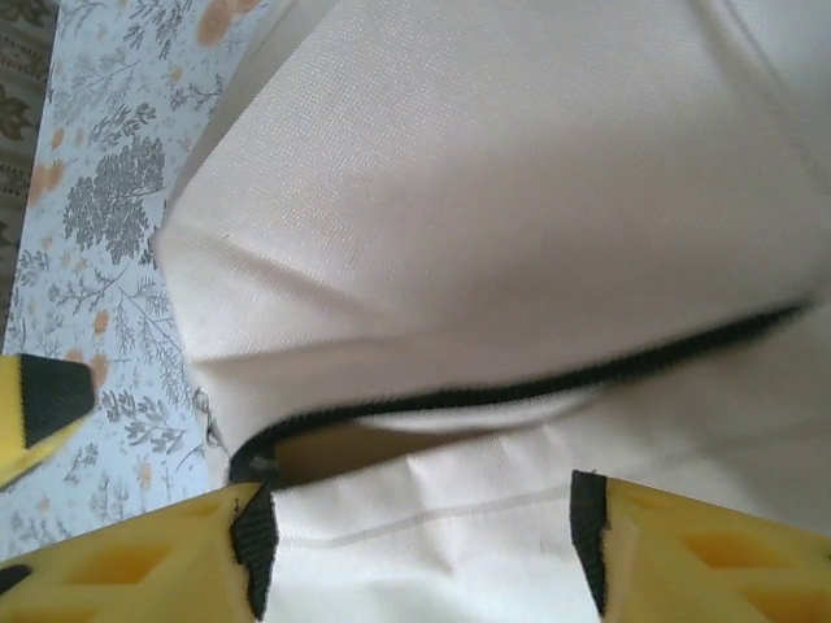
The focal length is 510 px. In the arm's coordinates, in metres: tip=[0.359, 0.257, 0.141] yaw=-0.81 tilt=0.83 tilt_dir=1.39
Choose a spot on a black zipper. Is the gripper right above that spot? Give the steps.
Black zipper: at (694, 347)
Spot straight below the gripper: (537, 470)
Offset right in the picture ≈ 0.043 m
Offset up in the picture ≈ 0.031 m
Picture right, in the arm's axes = (cos(yaw), sin(yaw)) = (cos(-0.81), sin(-0.81)) = (0.689, -0.724)
Picture up, in the arm's axes = (-sin(yaw), cos(yaw)) = (0.724, 0.689)
Move = offset right × picture right + offset up × picture up = 0.043 × (0.689, -0.724) + 0.031 × (0.724, 0.689) = (0.052, -0.010) m
Goal = tip + move = (0.359, 0.257) + (0.052, -0.010) = (0.411, 0.247) m
Length of the move = √(0.052² + (-0.010)²) = 0.053 m
Lined up (within 0.02 m)? 0.053 ≥ 0.02, so no
